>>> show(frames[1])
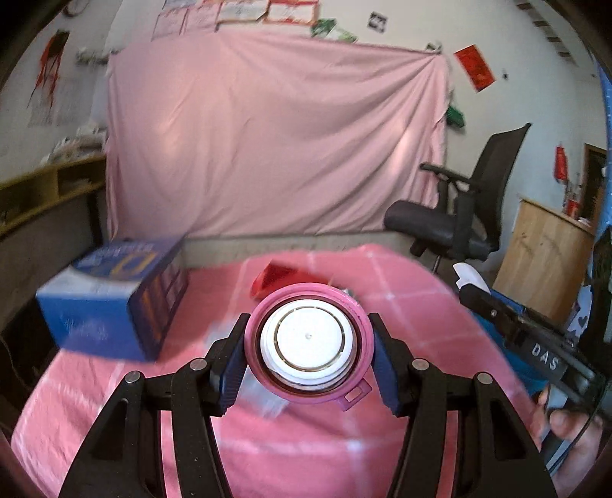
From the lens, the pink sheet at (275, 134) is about one hundred two centimetres away.
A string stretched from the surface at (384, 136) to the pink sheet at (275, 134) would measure fifty-six centimetres.
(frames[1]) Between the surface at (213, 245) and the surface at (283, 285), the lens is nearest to the surface at (283, 285).
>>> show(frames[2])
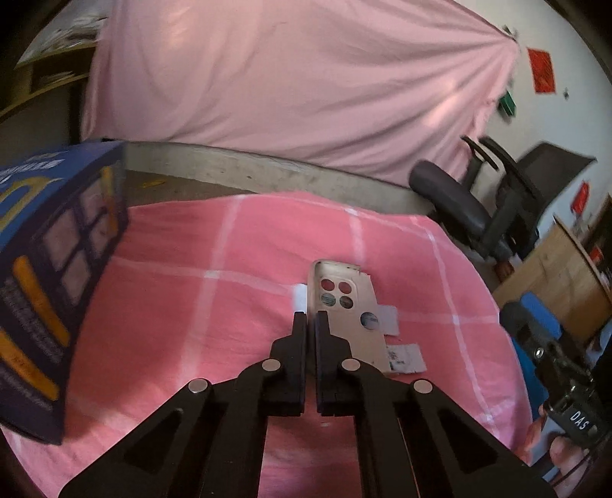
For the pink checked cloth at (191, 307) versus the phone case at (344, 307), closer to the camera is the pink checked cloth.
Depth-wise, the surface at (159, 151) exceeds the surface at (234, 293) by seventy-six centimetres.
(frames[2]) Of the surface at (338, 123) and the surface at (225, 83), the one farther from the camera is the surface at (338, 123).
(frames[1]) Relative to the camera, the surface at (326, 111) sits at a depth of ninety-nine centimetres.
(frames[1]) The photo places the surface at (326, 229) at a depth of one hundred twenty-six centimetres.
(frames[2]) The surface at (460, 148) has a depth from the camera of ninety-two centimetres.
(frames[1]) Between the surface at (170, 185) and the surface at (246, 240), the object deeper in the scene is the surface at (246, 240).
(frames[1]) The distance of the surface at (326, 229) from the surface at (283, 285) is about one hundred two centimetres.
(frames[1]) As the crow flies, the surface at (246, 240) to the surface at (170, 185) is fifty-two centimetres.
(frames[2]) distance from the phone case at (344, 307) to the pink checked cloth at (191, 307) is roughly ten centimetres
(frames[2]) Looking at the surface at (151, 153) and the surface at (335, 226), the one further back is the surface at (151, 153).
